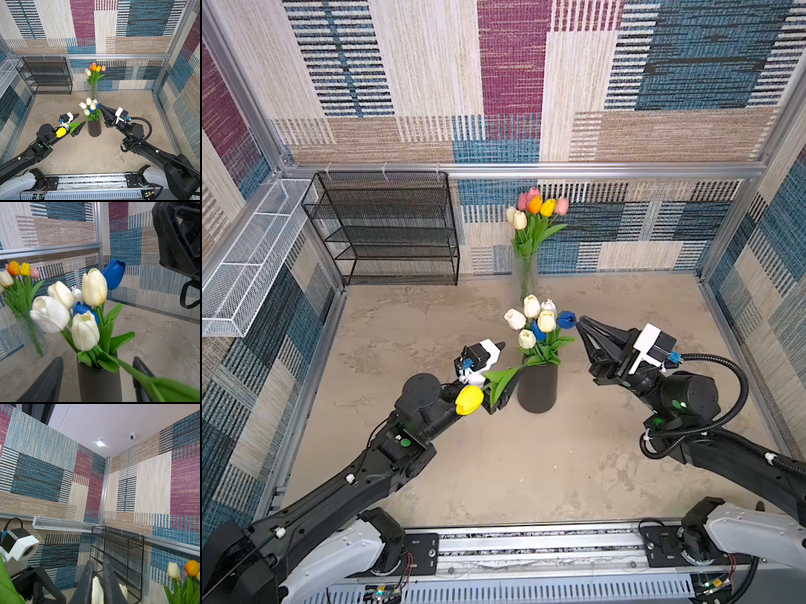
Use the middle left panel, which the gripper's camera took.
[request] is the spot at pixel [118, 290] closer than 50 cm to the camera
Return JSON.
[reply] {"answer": false}
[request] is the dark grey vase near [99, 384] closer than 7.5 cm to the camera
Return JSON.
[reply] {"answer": false}
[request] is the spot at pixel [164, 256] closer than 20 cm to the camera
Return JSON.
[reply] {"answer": true}
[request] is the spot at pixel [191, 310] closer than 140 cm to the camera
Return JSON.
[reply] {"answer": true}
